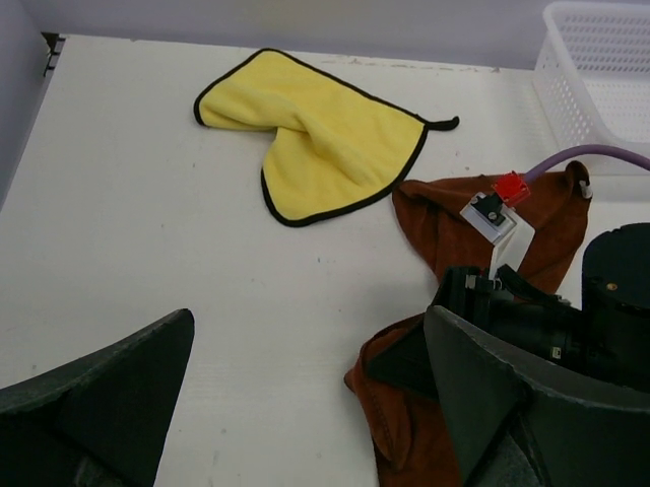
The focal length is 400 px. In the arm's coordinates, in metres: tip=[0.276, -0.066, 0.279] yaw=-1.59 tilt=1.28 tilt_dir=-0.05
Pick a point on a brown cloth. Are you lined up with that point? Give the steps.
Brown cloth: at (413, 450)
Going straight down, the gripper lands at: (294, 387)
Error right in the image ≈ 0.114 m
Error up in the image ≈ -0.059 m
Image right, in the arm's axes = (cos(yaw), sin(yaw)) = (cos(-1.59), sin(-1.59)) = (-0.019, -1.000)
Image up, in the arm's axes = (-sin(yaw), cos(yaw)) = (1.000, -0.019)
Move = error right × image right + error up × image up = 0.114 × (-0.019, -1.000) + (-0.059) × (1.000, -0.019) = (-0.061, -0.113) m
Goal = tip + move = (0.276, -0.066) + (-0.061, -0.113) = (0.215, -0.179) m
Length of the move = √((-0.061)² + (-0.113)²) = 0.128 m
Lined up (within 0.02 m)? 0.128 ≥ 0.02, so no
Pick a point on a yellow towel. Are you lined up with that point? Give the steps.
Yellow towel: at (346, 144)
Going straight down, the gripper lands at: (294, 387)
Error right in the image ≈ 0.055 m
Error up in the image ≈ 0.288 m
Image right, in the arm's axes = (cos(yaw), sin(yaw)) = (cos(-1.59), sin(-1.59)) = (-0.019, -1.000)
Image up, in the arm's axes = (-sin(yaw), cos(yaw)) = (1.000, -0.019)
Move = error right × image right + error up × image up = 0.055 × (-0.019, -1.000) + 0.288 × (1.000, -0.019) = (0.287, -0.060) m
Goal = tip + move = (0.276, -0.066) + (0.287, -0.060) = (0.563, -0.126) m
Length of the move = √(0.287² + (-0.060)²) = 0.293 m
Lined up (within 0.02 m)? 0.293 ≥ 0.02, so no
